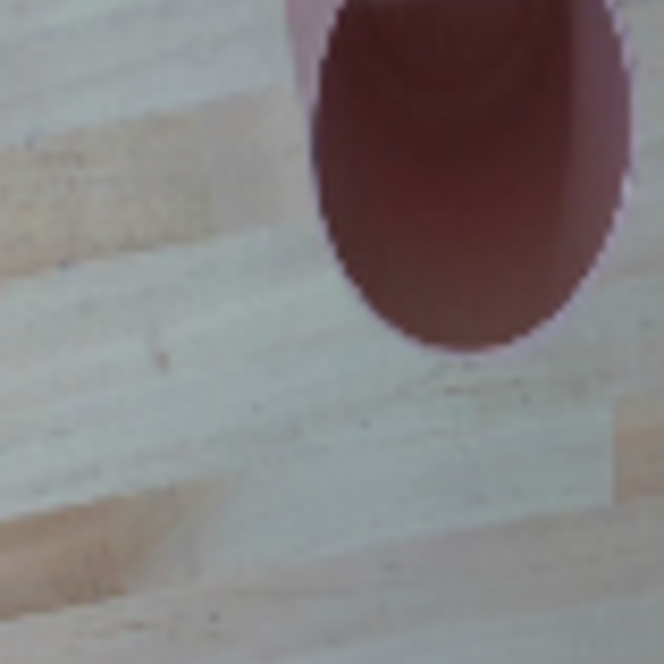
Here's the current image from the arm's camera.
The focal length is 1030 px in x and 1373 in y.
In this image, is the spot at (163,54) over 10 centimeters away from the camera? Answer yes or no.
yes
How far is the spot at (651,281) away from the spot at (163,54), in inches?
6.9 inches
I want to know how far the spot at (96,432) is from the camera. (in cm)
38.9 centimeters
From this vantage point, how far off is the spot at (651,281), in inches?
14.1 inches
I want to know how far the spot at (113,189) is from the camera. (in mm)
352 millimeters
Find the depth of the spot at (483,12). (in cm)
32.2 centimeters
